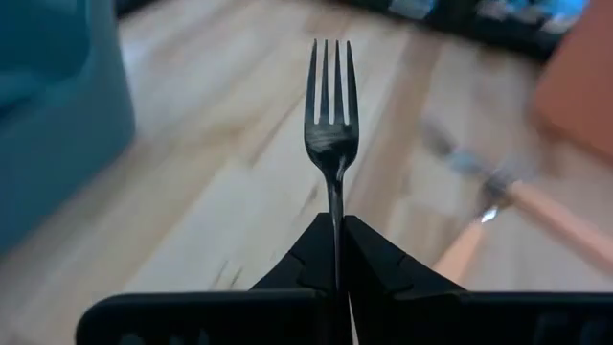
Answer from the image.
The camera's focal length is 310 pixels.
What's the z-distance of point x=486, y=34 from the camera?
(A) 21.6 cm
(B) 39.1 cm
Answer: B
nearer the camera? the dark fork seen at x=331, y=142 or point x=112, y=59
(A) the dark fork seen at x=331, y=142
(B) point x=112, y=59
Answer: A
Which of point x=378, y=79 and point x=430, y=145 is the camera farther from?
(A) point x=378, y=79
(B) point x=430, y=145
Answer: A
